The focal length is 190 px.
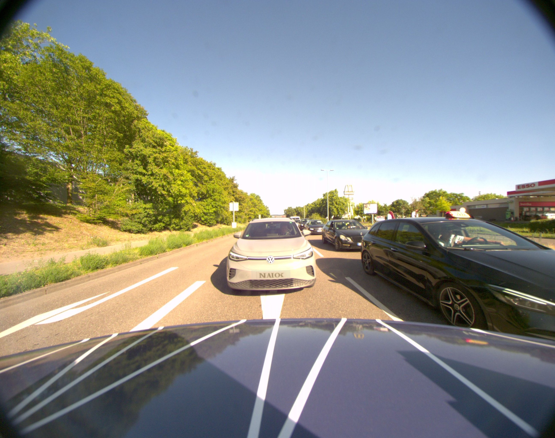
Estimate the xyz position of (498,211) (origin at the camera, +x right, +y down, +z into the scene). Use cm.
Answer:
(4189, -187, 3719)

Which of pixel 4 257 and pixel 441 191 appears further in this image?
pixel 441 191

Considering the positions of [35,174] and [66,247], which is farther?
[35,174]

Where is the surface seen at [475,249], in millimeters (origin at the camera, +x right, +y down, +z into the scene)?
(3847, 550, 3818)

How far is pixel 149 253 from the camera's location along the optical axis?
8.17m

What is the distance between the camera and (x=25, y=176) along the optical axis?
408 inches

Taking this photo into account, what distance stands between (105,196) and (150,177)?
543cm

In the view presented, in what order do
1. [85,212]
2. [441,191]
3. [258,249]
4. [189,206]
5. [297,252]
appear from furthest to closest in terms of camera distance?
1. [441,191]
2. [189,206]
3. [85,212]
4. [258,249]
5. [297,252]

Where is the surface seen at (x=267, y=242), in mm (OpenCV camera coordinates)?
(-271, 508, 4572)

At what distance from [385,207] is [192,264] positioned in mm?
67362

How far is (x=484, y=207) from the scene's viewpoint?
39.5 meters

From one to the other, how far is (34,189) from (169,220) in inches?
344

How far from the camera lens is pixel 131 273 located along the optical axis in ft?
22.2

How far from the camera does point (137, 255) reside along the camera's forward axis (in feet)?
26.5

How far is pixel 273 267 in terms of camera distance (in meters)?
3.59

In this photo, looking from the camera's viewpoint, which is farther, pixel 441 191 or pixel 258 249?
pixel 441 191

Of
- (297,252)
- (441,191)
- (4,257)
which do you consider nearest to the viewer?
(297,252)

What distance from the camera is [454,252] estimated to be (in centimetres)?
371

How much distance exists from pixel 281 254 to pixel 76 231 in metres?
14.3

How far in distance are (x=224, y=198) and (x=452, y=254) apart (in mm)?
30542

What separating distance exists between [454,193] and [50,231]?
8639 centimetres

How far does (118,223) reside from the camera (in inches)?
613

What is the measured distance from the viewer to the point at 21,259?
294 inches
